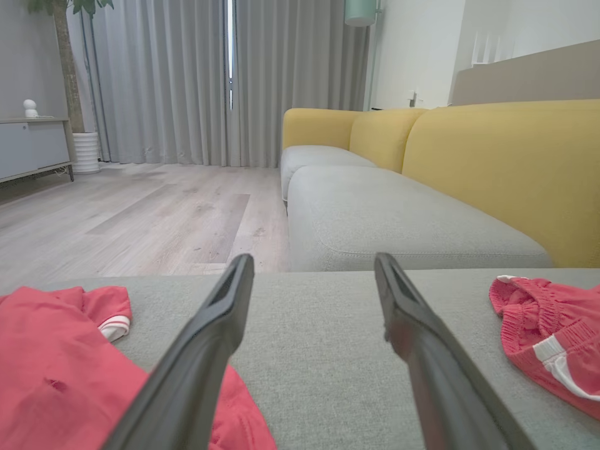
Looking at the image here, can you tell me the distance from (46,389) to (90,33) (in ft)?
13.38

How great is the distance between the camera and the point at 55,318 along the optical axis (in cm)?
24.0

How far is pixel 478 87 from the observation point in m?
1.52

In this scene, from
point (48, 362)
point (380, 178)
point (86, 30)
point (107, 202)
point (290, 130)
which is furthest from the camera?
point (86, 30)

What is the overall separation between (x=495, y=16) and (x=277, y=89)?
2251 mm

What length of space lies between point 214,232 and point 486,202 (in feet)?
4.02

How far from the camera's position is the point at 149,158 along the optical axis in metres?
3.53

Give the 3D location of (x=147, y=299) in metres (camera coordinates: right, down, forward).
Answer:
(-0.177, 0.086, 0.355)

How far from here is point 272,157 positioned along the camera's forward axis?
3.62 metres

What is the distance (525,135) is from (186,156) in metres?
3.38

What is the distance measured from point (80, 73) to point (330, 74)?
256.2 centimetres

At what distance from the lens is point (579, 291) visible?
0.27 m

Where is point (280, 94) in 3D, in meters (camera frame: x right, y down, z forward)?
(-0.208, -1.436, 3.439)

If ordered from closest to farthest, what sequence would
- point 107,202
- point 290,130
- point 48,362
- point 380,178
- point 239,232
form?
point 48,362 < point 380,178 < point 239,232 < point 107,202 < point 290,130

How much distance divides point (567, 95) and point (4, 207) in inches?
112.05

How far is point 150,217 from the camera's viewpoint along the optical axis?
5.785 ft

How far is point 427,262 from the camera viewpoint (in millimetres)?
615

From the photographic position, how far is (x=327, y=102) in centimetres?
349.0

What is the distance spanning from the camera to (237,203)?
6.973 feet

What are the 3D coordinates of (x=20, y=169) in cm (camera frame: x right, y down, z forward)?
(-178.3, -35.9, 196.6)

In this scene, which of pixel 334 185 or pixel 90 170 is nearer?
pixel 334 185

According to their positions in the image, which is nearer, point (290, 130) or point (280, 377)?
point (280, 377)

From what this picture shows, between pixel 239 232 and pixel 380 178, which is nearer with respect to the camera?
pixel 380 178
